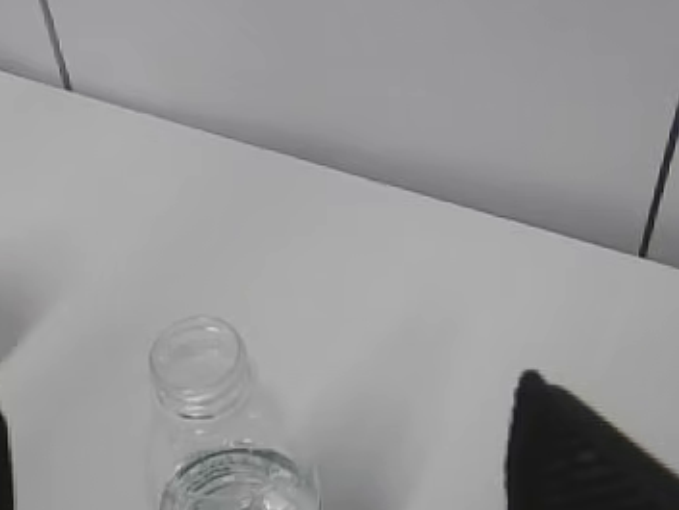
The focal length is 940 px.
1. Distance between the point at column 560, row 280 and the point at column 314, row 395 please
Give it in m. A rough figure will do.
~0.15 m
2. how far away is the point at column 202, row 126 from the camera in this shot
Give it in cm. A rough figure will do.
~66 cm
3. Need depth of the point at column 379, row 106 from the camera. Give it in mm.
~572 mm
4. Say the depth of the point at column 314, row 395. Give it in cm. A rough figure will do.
~48 cm
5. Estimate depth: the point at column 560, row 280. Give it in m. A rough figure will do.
~0.53 m
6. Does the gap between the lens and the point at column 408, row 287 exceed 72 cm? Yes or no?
no
